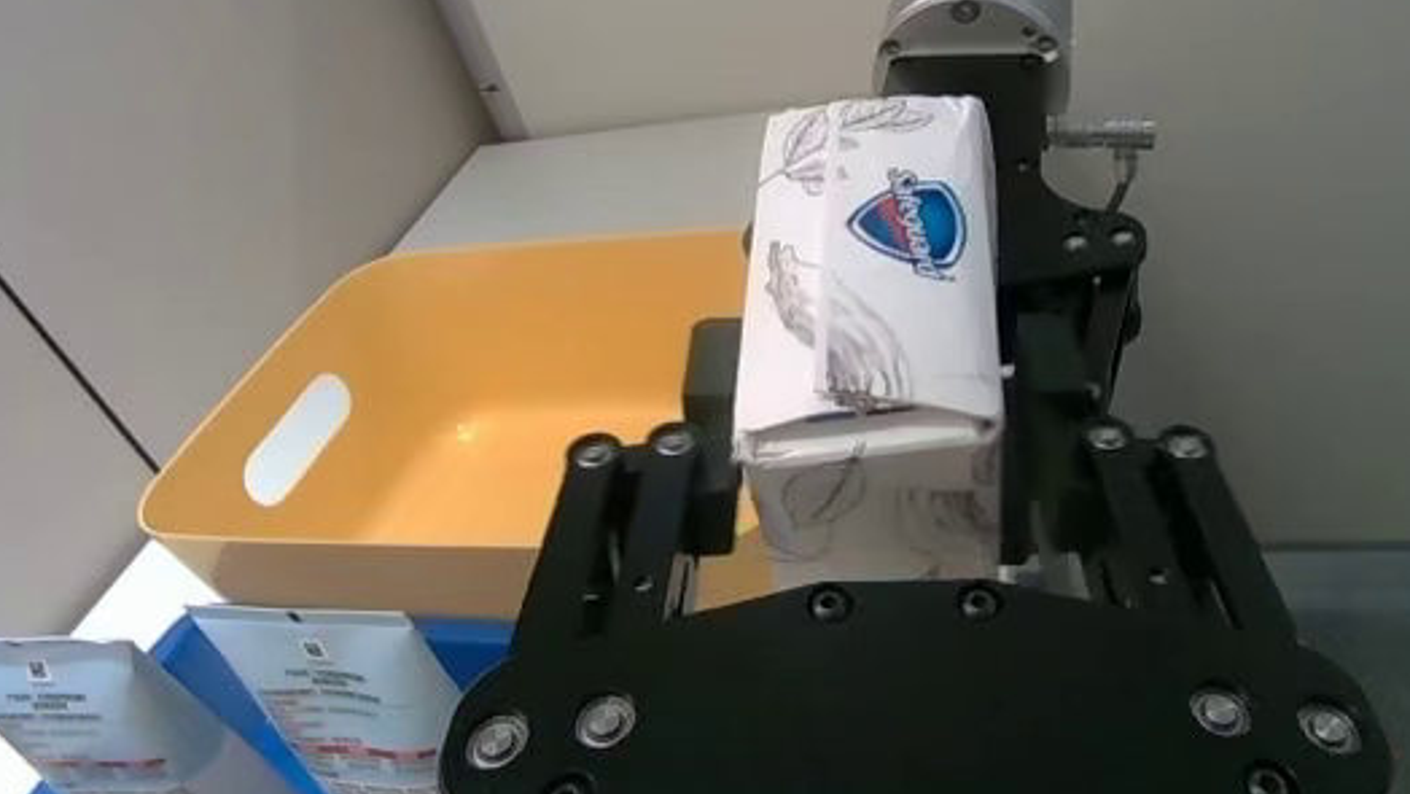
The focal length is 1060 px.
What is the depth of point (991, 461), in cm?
15.4
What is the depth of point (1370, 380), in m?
0.93
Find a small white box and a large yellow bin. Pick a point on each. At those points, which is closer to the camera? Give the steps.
Small white box: at (873, 351), depth ≈ 15.7 cm
Large yellow bin: at (429, 391), depth ≈ 55.6 cm
Comparison: 15.7 < 55.6
Answer: small white box
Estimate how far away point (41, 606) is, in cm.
50.2
